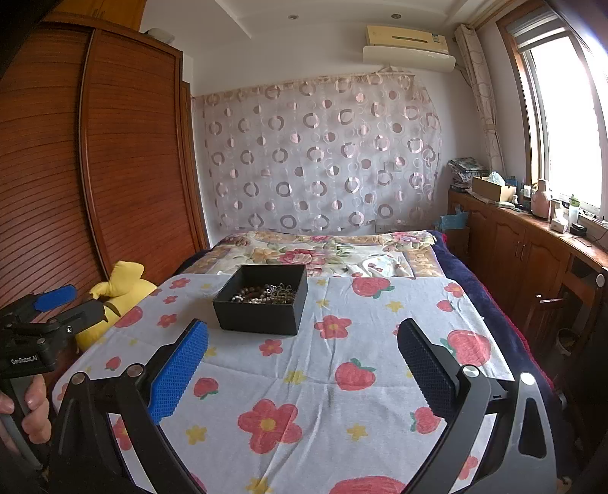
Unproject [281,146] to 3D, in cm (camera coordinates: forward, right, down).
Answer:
(197.4, -19.7, -100.5)

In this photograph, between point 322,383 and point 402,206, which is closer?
point 322,383

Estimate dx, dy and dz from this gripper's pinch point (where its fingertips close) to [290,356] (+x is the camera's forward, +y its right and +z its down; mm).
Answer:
(164, -17, 97)

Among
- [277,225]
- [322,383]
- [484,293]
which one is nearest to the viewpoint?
[322,383]

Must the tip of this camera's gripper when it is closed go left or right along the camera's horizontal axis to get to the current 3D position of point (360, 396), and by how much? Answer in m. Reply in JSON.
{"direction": "right", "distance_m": 0.062}

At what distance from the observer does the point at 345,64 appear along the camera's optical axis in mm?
1579

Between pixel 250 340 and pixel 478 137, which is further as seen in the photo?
pixel 478 137

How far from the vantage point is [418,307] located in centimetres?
35.3

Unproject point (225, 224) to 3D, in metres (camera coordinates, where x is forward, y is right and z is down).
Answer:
(2.343, -0.809, -0.334)

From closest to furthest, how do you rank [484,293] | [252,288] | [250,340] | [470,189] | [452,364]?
[452,364] → [250,340] → [252,288] → [484,293] → [470,189]

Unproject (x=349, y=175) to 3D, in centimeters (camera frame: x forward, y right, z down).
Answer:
(199.9, 41.9, -72.7)

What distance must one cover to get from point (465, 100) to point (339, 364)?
255.1cm

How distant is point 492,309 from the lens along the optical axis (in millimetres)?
653

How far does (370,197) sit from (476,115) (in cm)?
146.8

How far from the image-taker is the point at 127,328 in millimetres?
348

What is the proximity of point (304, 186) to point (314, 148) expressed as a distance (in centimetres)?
37.3

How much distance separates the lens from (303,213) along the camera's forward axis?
2197 millimetres

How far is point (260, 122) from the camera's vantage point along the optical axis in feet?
6.233

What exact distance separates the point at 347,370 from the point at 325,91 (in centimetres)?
218.0

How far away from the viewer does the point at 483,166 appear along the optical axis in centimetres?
156.1

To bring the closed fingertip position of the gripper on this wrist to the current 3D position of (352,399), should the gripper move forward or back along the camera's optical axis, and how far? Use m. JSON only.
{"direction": "forward", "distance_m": 0.089}

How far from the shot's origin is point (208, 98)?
1837 millimetres

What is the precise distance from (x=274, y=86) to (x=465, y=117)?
6.085ft

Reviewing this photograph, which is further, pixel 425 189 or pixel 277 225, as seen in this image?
pixel 277 225

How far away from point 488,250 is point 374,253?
94.4cm

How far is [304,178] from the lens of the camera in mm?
2064

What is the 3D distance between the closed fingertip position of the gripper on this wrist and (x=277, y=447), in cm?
15.7
